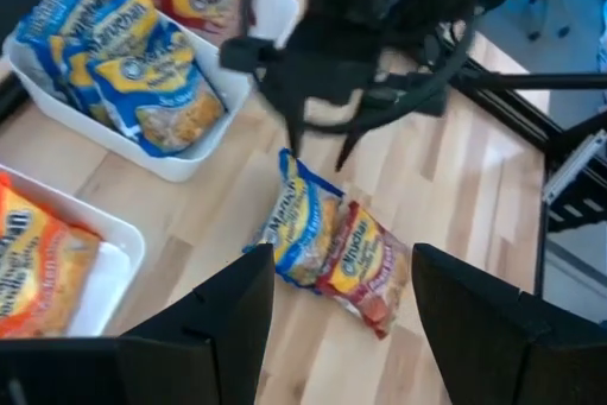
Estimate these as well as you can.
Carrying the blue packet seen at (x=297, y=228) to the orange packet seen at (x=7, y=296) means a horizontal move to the left in the frame.
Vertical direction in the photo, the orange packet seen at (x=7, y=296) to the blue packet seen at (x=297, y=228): up.
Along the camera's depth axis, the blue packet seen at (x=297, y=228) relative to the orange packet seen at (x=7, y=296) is farther.
